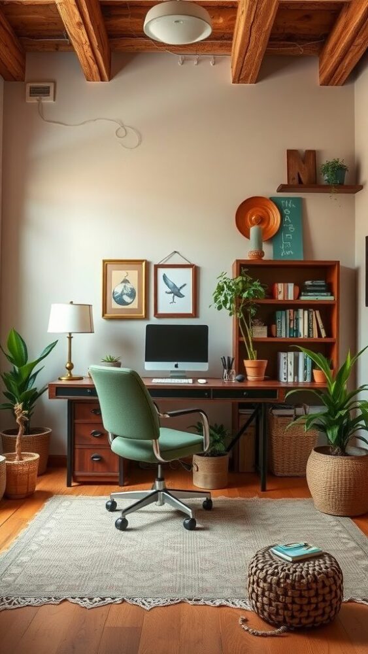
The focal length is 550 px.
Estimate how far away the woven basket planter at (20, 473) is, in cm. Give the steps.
Edges: (22, 452), (22, 498)
Physical size: about 29.2 cm
Size in pixels = 498 - 452 = 46 px
Depth = focal length * physical size / size in pixels = 550 * 29.2 / 46 = 349.1 cm
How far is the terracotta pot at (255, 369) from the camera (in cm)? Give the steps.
Edges: (243, 363), (267, 363)
Physical size: about 17.0 cm
Size in pixels = 267 - 243 = 24 px
Depth = focal length * physical size / size in pixels = 550 * 17.0 / 24 = 389.6 cm
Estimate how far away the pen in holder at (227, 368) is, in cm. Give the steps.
Edges: (227, 356), (229, 381)
Physical size: about 18.5 cm
Size in pixels = sqrt((229 - 227)^2 + (381 - 356)^2) = 25 px
Depth = focal length * physical size / size in pixels = 550 * 18.5 / 25 = 407.0 cm
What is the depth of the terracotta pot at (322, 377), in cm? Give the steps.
Edges: (313, 376), (332, 376)
Physical size: about 14.6 cm
Size in pixels = 332 - 313 = 19 px
Depth = focal length * physical size / size in pixels = 550 * 14.6 / 19 = 422.6 cm
